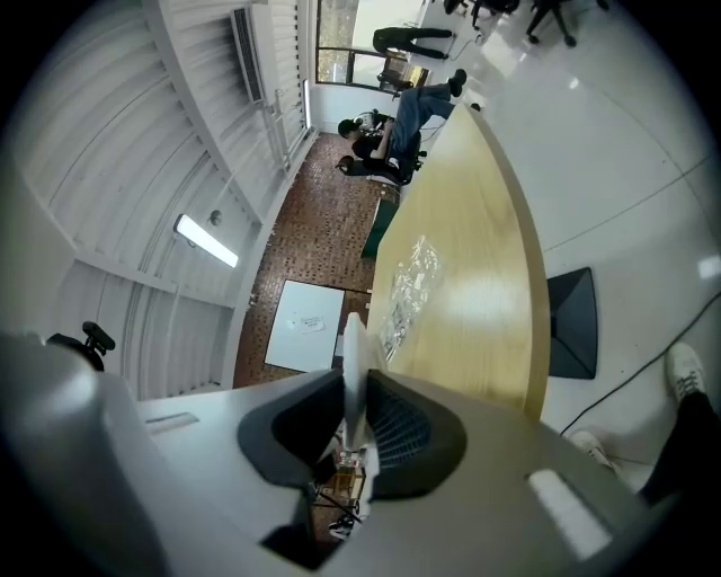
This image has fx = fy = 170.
The spot at pixel column 399, row 160 — depth? Answer in m. Answer in a sentence. -> Relative to the camera, the spot at pixel column 399, row 160 sits at a depth of 1.4 meters.
The spot at pixel column 232, row 388 — depth? Answer in m. Answer in a sentence. -> Relative to the camera, the spot at pixel column 232, row 388 sits at a depth of 2.3 meters.
The spot at pixel column 402, row 349 — depth? Answer in m. Answer in a sentence. -> Relative to the camera, the spot at pixel column 402, row 349 sits at a depth of 0.3 meters.
The spot at pixel column 347, row 192 — depth? Answer in m. Answer in a sentence. -> Relative to the camera, the spot at pixel column 347, row 192 sits at a depth of 3.5 meters.
